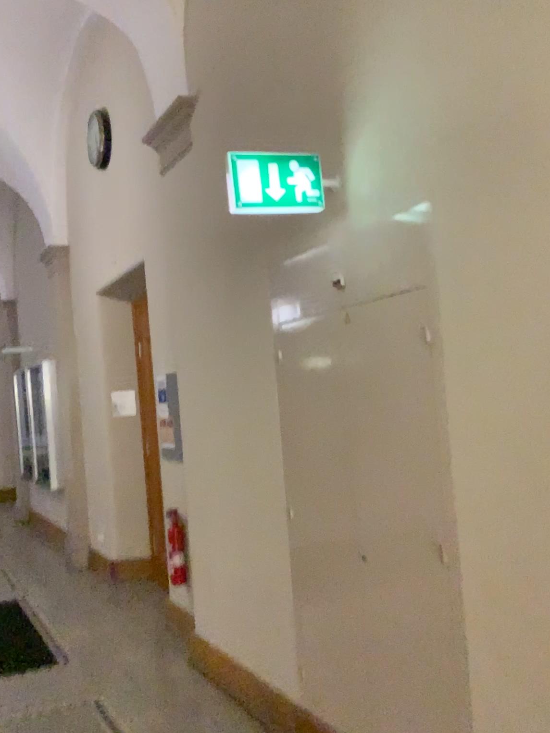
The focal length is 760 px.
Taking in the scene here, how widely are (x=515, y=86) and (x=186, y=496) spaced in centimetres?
321

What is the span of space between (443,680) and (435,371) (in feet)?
3.35

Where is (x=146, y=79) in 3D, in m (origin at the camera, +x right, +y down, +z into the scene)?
(-0.78, -1.74, 4.69)

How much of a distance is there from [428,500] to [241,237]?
1.79 m

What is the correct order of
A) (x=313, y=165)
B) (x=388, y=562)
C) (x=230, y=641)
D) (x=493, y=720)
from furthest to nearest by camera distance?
1. (x=230, y=641)
2. (x=313, y=165)
3. (x=388, y=562)
4. (x=493, y=720)

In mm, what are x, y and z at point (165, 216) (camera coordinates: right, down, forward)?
(-684, -936, 4785)

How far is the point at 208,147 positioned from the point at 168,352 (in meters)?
1.43

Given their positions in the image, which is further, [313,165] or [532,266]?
[313,165]

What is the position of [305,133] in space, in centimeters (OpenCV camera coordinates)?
(13, -95, 313)

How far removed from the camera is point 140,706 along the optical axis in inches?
162

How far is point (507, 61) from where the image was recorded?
209 cm

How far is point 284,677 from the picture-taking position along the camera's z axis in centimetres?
353

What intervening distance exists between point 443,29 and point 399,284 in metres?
0.79

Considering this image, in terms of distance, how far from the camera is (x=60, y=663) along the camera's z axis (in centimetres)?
485

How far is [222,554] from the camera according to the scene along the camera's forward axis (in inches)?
161

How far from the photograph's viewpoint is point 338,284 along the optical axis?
2936 mm

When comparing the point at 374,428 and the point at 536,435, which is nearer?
the point at 536,435

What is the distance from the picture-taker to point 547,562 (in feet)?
6.65

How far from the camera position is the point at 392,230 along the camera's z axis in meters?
2.60

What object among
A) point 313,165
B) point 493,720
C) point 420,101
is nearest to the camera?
point 493,720

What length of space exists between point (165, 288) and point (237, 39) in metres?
1.72

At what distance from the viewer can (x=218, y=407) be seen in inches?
159

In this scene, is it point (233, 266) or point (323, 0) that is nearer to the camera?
point (323, 0)
